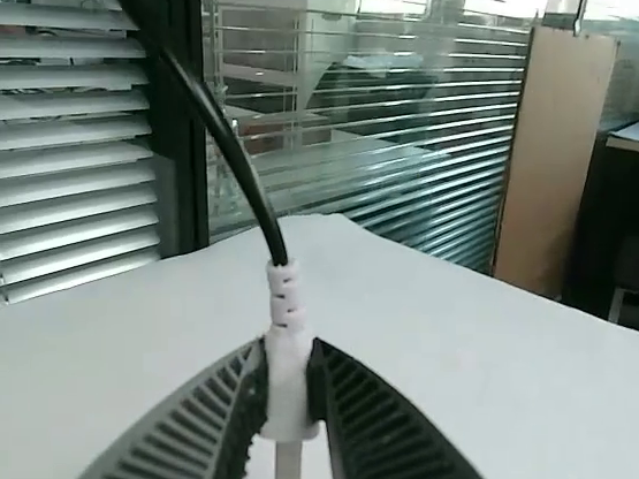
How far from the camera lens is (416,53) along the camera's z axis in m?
0.850

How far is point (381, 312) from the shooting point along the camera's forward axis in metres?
0.424

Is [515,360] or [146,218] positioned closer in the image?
[515,360]

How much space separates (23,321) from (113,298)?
0.065m

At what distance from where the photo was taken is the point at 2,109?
0.442 metres

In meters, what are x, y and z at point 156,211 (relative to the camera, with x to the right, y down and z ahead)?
(-0.181, -0.031, 0.571)

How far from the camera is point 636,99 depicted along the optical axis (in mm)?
1495

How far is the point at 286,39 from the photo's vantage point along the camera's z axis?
2.111 feet

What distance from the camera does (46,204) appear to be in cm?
49.1

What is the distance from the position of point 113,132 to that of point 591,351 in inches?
18.40

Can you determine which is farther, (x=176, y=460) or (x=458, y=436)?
(x=458, y=436)

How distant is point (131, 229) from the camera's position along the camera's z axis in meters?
0.558

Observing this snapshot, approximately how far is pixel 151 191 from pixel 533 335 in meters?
0.403

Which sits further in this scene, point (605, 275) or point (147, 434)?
point (605, 275)

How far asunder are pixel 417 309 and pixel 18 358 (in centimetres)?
29.9

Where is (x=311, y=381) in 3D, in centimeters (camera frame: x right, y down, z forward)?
(-0.2, 3.4, 12.2)

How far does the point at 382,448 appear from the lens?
9.2 centimetres

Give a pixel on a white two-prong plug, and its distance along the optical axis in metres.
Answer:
[283,369], 0.123 metres
